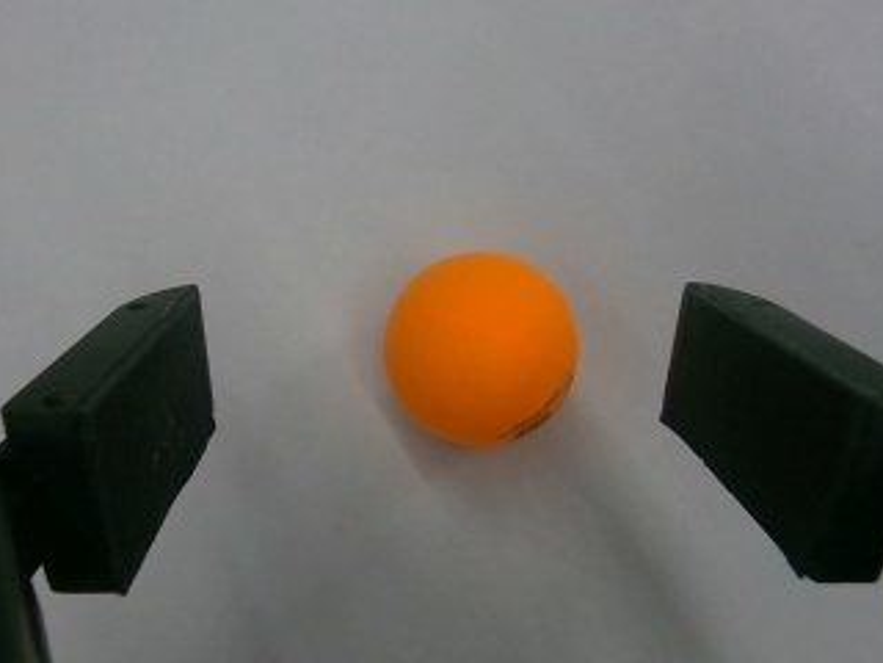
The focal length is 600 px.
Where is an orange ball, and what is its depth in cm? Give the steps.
Pixel: (481, 332)
Endpoints: (414, 282), (549, 417)
Apparent span = √((549 - 414)² + (417 - 282)²) = 191 px
Physical span ≈ 3.8 cm
Depth = focal length · physical span / apparent span = 600 · 3.8 / 191 = 11.9 cm
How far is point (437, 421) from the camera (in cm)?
12.3
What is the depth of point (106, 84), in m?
0.172
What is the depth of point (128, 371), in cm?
7.4
